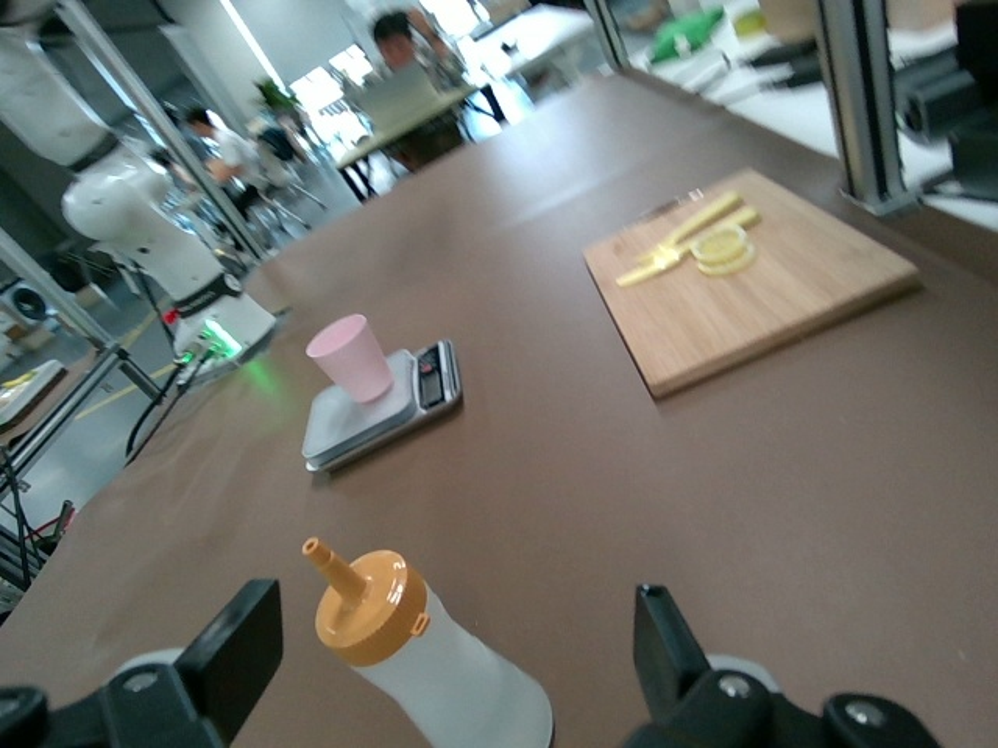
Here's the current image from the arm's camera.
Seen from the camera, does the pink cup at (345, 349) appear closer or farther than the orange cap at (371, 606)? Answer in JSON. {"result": "farther"}
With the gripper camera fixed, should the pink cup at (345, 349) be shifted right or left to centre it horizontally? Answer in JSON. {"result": "right"}
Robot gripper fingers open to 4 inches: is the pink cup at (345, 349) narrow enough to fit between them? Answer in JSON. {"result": true}
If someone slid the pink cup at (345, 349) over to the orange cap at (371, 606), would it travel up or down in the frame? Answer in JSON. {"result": "down"}
